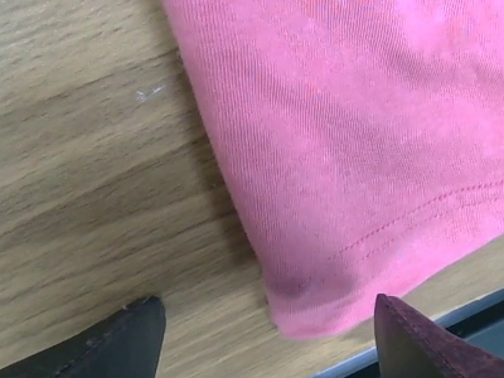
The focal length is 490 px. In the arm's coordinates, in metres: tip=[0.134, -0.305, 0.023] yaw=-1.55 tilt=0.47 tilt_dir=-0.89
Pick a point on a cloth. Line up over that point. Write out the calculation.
Cloth: at (405, 98)
Going straight down, the gripper lands at: (258, 289)
Gap right in the picture ≈ 0.046 m
Gap up in the picture ≈ 0.054 m
Picture right, in the arm's axes = (cos(yaw), sin(yaw)) = (cos(-1.55), sin(-1.55)) = (0.021, -1.000)
Picture up, in the arm's axes = (-sin(yaw), cos(yaw)) = (1.000, 0.021)
Move = gap right × picture right + gap up × picture up = 0.046 × (0.021, -1.000) + 0.054 × (1.000, 0.021) = (0.055, -0.045) m
Goal = tip + move = (0.134, -0.305) + (0.055, -0.045) = (0.189, -0.350) m
Length of the move = √(0.055² + (-0.045)²) = 0.071 m
Lined up to begin with (within 0.02 m)? 0.071 ≥ 0.02, so no
